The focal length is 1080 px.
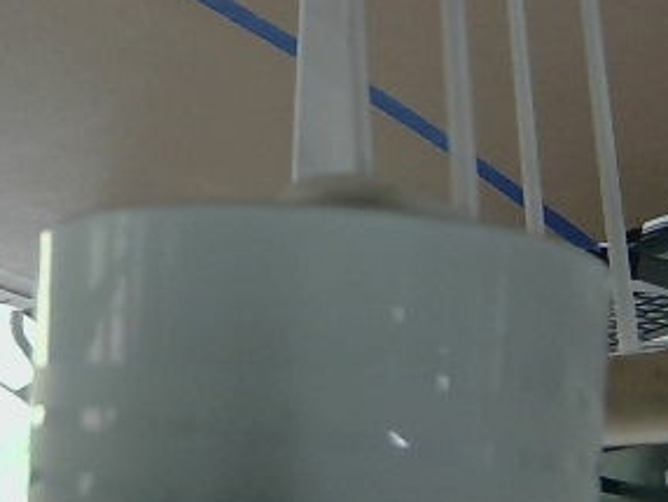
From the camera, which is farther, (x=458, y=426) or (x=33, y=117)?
(x=33, y=117)

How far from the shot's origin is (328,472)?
9.5cm

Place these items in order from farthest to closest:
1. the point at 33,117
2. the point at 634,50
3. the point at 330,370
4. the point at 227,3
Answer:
the point at 33,117, the point at 634,50, the point at 227,3, the point at 330,370

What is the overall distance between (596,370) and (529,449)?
0.016 metres

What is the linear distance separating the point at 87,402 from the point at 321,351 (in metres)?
0.024

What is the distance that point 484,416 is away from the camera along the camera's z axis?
10.0cm

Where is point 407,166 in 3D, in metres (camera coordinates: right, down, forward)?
(0.033, -0.039, 0.506)

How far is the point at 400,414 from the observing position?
0.316 ft

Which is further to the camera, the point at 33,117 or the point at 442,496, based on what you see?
the point at 33,117

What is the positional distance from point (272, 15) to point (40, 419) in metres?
0.292

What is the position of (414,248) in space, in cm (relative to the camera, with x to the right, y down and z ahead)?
(0.7, 0.0, 9.8)

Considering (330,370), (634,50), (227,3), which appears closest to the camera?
(330,370)

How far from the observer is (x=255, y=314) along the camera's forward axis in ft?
0.313

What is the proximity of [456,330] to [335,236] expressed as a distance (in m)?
0.014

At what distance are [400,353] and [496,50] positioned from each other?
323 millimetres

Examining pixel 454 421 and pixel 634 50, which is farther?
pixel 634 50

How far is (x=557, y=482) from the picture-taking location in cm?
10.8

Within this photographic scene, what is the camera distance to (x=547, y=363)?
0.107m

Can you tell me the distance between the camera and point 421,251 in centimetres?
9.8

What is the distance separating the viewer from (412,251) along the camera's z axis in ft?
0.320

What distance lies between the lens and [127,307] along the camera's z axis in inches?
3.95

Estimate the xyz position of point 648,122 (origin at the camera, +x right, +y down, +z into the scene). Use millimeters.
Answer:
(126, -53, 455)
